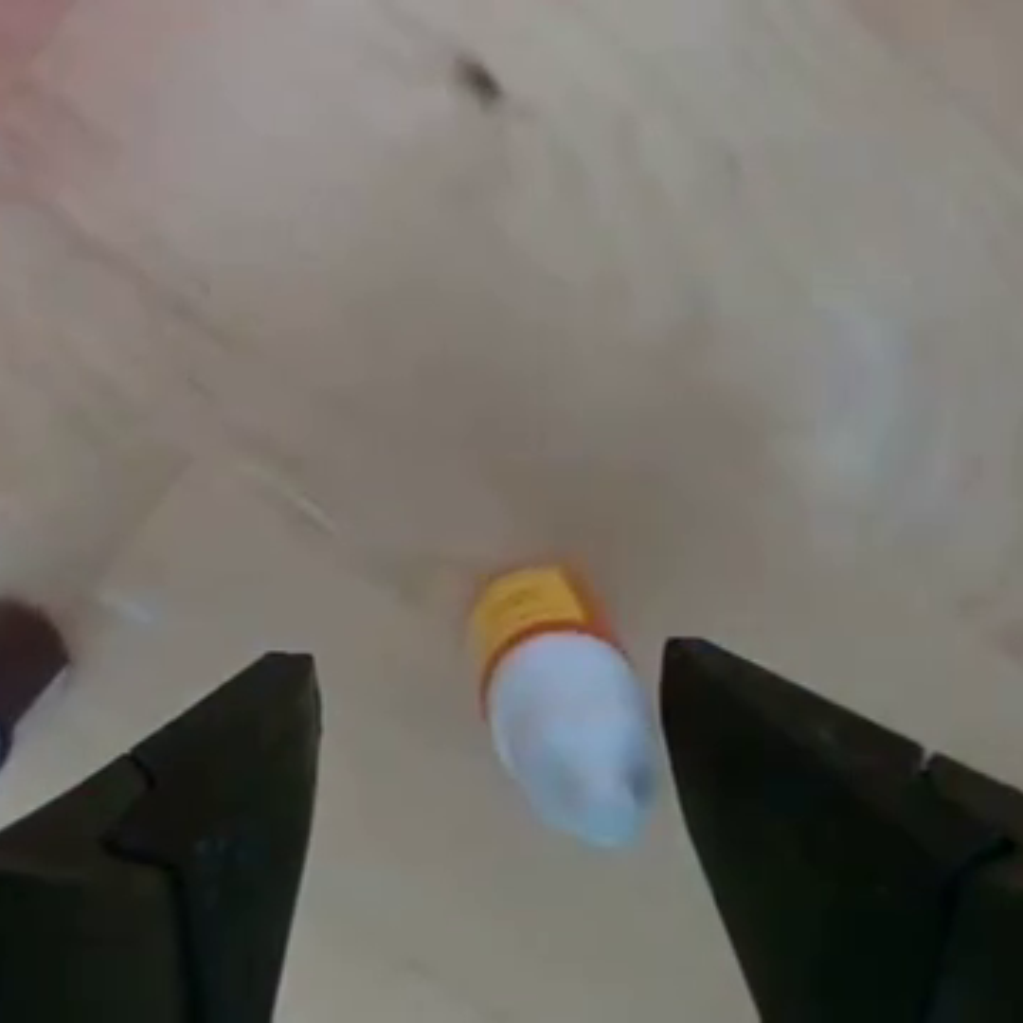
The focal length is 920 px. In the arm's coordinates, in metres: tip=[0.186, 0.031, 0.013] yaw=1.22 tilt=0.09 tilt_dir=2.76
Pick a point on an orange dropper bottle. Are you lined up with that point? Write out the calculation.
Orange dropper bottle: at (558, 708)
Spot straight below the gripper: (494, 671)
Error right in the image ~ 0.005 m
Error up in the image ~ 0.000 m
Image right, in the arm's axes = (cos(yaw), sin(yaw)) = (cos(1.22), sin(1.22)) = (0.344, 0.939)
Image up, in the arm's axes = (-sin(yaw), cos(yaw)) = (-0.939, 0.344)
Move = error right * image right + error up * image up = 0.005 * (0.344, 0.939) + 0.000 * (-0.939, 0.344) = (0.002, 0.005) m
Goal = tip + move = (0.186, 0.031) + (0.002, 0.005) = (0.188, 0.036) m
Distance to move = sqrt(0.002**2 + 0.005**2) = 0.005 m
Lined up (within 0.02 m)? 0.005 < 0.02, so yes
